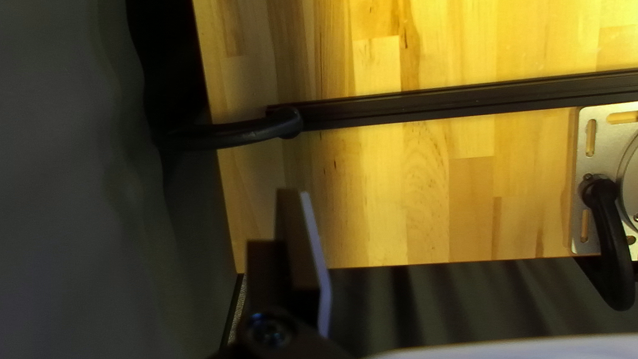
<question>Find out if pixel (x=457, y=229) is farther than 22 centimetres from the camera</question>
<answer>Yes.</answer>
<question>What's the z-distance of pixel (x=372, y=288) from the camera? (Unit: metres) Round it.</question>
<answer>Around 0.58 metres.</answer>
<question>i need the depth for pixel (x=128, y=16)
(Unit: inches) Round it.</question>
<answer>Estimated at 23 inches.</answer>
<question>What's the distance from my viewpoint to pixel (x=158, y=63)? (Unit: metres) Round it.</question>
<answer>Depth: 0.60 metres.</answer>
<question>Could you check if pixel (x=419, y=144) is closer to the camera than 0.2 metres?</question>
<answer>No.</answer>
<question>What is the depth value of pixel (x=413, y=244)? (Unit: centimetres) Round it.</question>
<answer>Around 56 centimetres.</answer>
